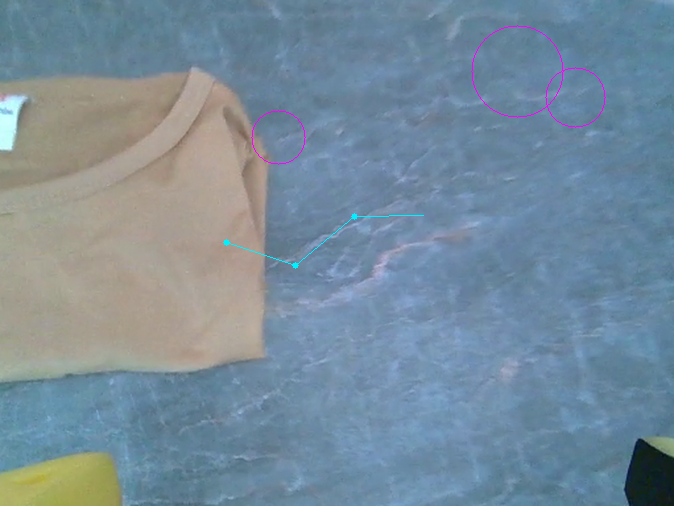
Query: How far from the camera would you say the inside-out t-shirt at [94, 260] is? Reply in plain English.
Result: Estimated at 10.5 in.
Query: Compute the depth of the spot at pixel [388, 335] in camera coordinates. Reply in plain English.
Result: That's 12.9 in.
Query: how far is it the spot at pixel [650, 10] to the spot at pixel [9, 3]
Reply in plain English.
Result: About 20.0 in, straight-line.
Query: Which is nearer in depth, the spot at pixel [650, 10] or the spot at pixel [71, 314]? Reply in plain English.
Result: The spot at pixel [71, 314] is the nearer one.
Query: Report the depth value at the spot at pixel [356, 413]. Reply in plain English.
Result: Roughly 12.2 in from the viewpoint.
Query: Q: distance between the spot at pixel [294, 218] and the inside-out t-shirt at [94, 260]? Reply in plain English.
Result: I'd say 4.7 in.
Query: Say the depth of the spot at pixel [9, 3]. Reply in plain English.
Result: About 12.5 in from the camera.
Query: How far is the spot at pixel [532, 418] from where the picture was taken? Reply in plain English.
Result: Roughly 13.4 in from the viewpoint.
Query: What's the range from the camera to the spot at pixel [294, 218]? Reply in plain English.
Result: It's roughly 13.0 in from the lens.
